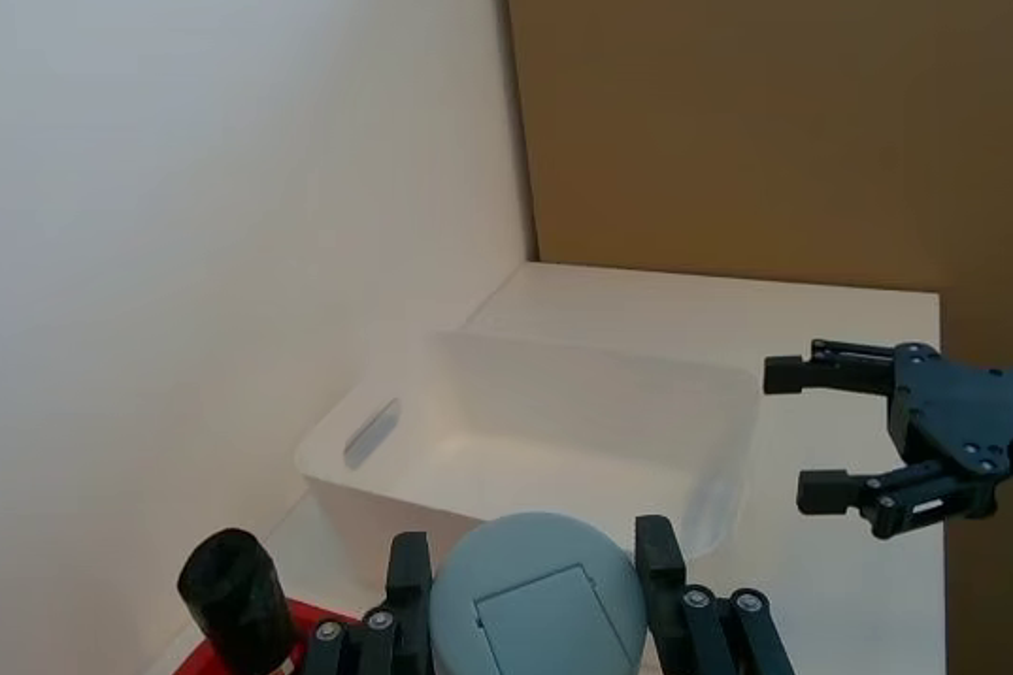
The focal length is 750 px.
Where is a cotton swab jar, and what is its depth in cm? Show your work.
Position in the image: (532, 636)
Opposite edges: (431, 623), (641, 601)
Apparent span = √((641 - 431)² + (623 - 601)²) = 211 px
Actual span ≈ 4.7 cm
Distance from the camera = focal length · actual span / apparent span = 750 · 4.7 / 211 = 16.7 cm
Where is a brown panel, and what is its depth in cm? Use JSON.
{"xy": [804, 74], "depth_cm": 78.0}
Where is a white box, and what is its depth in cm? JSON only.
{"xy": [521, 434], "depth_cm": 65.6}
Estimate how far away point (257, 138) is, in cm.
57.0
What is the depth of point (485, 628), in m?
0.16
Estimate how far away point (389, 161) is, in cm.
72.9
